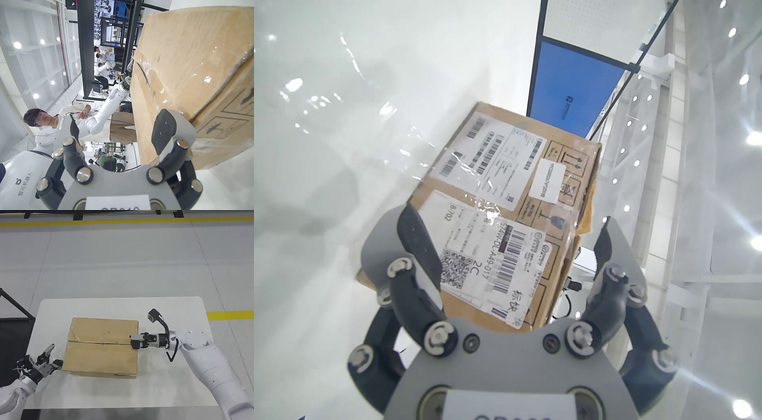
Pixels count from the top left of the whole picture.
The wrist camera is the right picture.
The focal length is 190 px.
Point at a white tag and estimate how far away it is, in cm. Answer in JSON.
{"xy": [509, 408], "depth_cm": 4.5}
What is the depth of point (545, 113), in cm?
275.3
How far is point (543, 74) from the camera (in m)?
2.254
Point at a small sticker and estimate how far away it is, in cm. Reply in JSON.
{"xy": [546, 179], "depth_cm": 20.4}
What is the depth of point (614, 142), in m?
6.147
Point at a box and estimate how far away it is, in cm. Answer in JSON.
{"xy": [561, 259], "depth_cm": 17.4}
